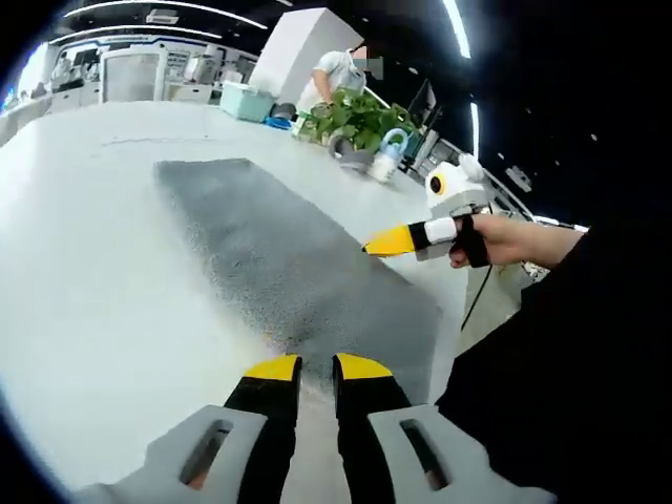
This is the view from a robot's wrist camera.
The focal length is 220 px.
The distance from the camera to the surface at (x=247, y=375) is 80 mm.
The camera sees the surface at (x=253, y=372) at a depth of 83 mm.
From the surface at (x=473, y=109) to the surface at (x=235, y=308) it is 4705 mm.
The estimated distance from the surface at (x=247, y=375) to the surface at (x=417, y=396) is 155 mm.
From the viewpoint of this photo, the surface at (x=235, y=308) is 142 mm away.
